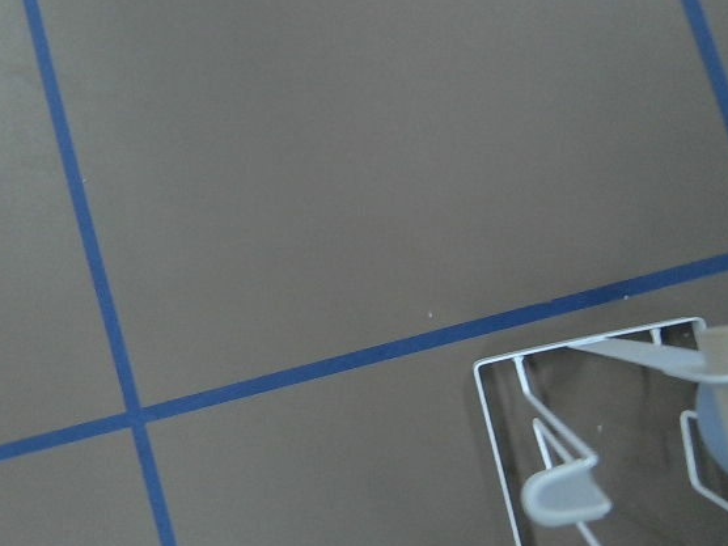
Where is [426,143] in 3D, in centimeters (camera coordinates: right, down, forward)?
(3.9, -8.1, 38.0)

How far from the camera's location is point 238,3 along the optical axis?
396 millimetres

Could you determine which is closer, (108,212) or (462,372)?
(462,372)

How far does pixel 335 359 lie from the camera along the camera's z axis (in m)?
0.378

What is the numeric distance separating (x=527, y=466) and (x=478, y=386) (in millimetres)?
55

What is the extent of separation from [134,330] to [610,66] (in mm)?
340

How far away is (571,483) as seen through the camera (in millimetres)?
211

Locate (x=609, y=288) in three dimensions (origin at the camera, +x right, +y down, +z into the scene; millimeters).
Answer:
(146, 9, 366)

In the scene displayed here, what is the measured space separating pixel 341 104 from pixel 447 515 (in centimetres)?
26.2

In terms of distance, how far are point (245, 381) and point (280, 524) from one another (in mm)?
91

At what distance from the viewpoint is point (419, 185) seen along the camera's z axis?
37.9 cm

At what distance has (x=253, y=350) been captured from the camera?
0.383 m

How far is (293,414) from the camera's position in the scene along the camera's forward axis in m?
0.379

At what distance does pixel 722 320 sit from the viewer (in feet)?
1.177

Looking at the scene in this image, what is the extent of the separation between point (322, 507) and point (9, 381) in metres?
0.224

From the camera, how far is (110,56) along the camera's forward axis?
15.83 inches

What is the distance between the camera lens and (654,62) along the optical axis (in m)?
0.371

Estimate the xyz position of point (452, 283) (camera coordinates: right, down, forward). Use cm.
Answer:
(5.4, 0.6, 37.4)

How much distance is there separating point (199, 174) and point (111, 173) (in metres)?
0.060
